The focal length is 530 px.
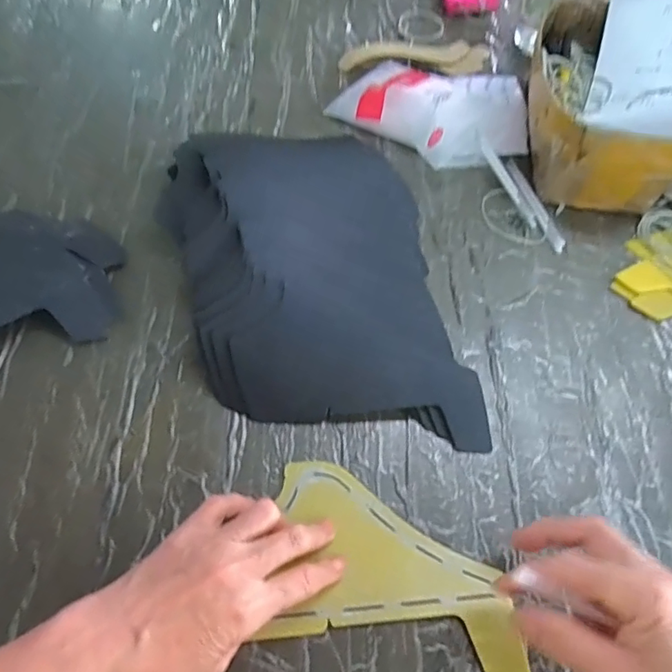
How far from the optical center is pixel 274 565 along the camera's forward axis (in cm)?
29.8

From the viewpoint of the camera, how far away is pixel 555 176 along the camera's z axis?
19.11 inches

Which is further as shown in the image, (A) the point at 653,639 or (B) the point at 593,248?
(B) the point at 593,248

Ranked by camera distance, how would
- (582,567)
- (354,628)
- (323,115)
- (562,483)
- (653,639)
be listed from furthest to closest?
(323,115), (562,483), (354,628), (582,567), (653,639)

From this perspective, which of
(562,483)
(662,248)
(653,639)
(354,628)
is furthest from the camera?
(662,248)

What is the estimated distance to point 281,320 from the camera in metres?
0.388

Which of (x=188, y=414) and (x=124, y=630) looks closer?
(x=124, y=630)

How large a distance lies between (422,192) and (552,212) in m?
0.125

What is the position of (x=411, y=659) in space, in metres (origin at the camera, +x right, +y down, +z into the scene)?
(0.046, 0.198, 0.322)

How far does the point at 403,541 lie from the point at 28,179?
17.60 inches

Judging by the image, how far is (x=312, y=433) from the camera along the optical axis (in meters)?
0.389

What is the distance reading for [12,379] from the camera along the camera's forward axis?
39.0cm

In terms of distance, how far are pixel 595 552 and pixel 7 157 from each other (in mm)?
574

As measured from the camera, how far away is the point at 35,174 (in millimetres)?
483

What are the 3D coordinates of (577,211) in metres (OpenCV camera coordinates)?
(0.233, -0.120, 0.506)

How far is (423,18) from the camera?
628mm

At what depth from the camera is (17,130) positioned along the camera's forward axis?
506 millimetres

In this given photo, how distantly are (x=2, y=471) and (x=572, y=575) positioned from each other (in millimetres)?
362

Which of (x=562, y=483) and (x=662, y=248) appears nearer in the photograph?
(x=562, y=483)

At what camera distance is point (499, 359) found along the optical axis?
42.8cm

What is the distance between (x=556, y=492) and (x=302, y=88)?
0.464 m

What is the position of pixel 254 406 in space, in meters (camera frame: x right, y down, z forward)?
(-0.060, 0.052, 0.389)

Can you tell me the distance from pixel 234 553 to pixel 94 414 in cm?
16.4
